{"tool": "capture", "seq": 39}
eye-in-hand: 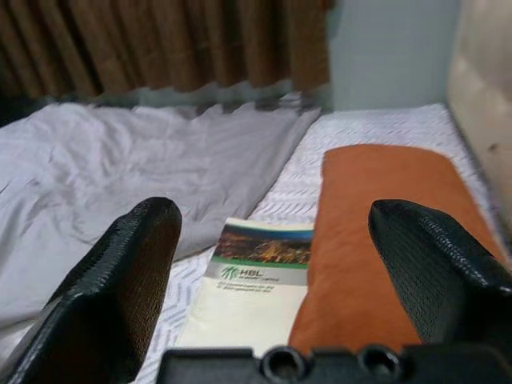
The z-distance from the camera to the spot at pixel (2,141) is 1187mm.
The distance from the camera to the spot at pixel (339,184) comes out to 483mm.
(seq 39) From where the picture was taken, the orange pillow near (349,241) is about 362mm away.
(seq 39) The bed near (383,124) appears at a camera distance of 890mm.
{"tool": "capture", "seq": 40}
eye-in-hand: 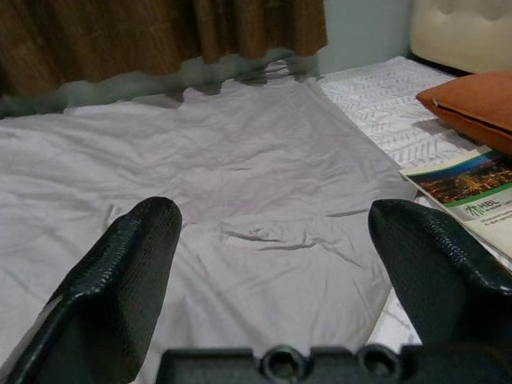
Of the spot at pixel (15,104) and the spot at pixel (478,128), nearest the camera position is the spot at pixel (478,128).
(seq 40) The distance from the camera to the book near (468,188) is 519mm.
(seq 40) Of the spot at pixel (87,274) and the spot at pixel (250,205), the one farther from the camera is the spot at pixel (250,205).
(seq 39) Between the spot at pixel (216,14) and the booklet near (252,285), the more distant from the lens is the spot at pixel (216,14).
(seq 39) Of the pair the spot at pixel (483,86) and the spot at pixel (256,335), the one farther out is the spot at pixel (483,86).
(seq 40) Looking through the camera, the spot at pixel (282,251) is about 420mm away.
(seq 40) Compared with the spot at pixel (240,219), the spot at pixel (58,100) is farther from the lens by 503mm.
